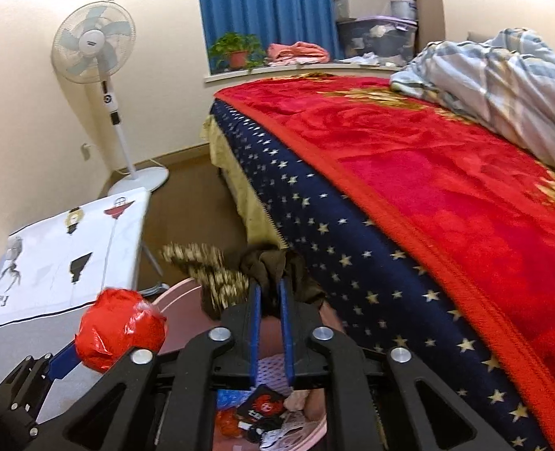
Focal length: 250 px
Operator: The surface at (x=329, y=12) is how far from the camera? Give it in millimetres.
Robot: 1684
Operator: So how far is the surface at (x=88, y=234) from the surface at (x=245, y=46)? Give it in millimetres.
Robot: 1624
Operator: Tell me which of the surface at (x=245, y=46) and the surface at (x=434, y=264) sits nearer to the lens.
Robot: surface at (x=434, y=264)
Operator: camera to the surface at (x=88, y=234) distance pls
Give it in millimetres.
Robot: 408
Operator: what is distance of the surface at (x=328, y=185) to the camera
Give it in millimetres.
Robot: 244
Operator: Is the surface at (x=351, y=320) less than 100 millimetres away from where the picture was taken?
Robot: no
